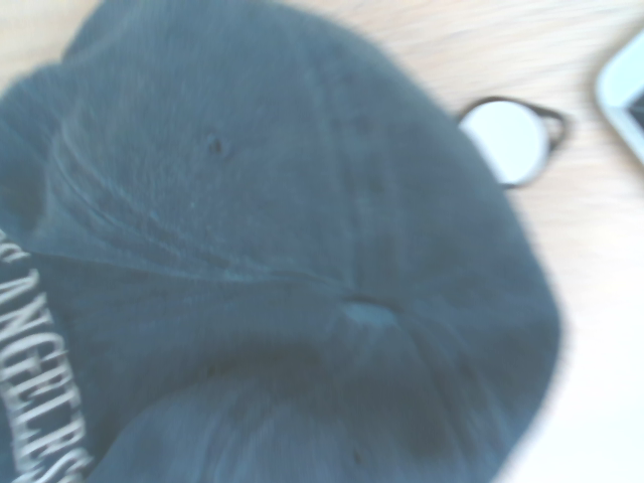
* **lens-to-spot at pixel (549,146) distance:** 25.4 centimeters.
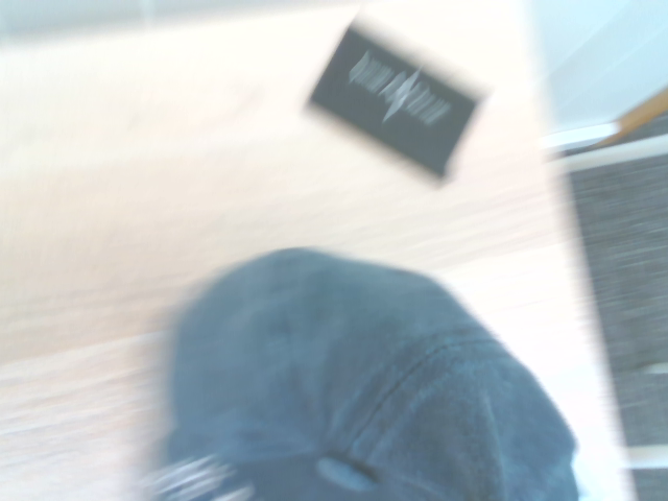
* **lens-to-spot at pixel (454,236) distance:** 40.4 centimeters.
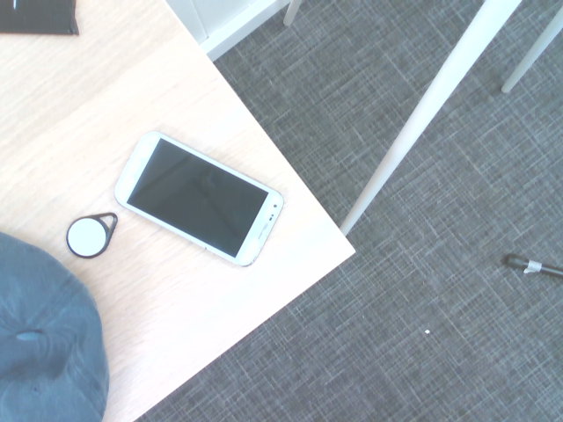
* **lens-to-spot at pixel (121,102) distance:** 45.8 centimeters.
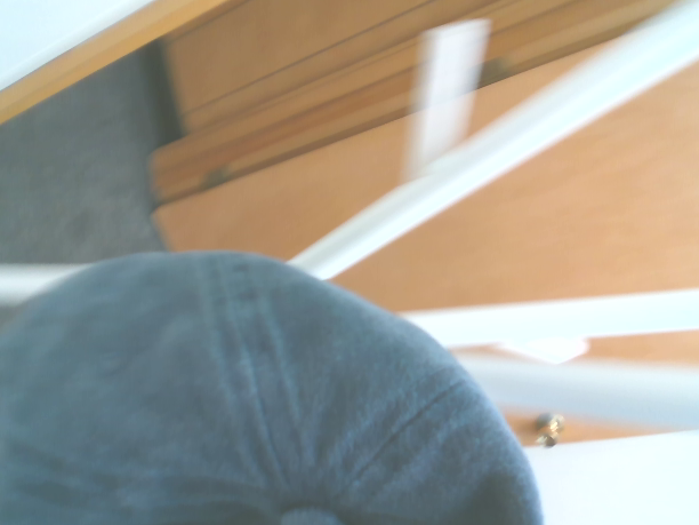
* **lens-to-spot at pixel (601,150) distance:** 111.4 centimeters.
